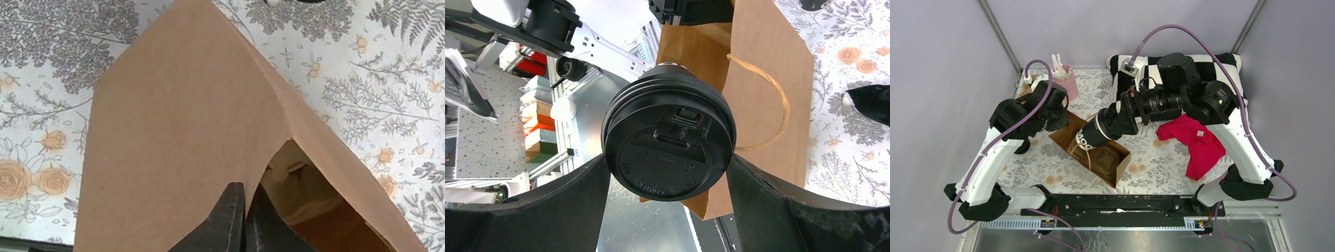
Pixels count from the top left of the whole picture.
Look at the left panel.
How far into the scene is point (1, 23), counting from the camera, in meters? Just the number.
0.420
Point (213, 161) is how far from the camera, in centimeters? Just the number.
16.3
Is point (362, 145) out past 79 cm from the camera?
nope
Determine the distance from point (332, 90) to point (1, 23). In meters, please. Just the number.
0.331
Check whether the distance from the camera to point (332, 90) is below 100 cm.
yep
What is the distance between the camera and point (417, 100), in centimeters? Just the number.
51.9
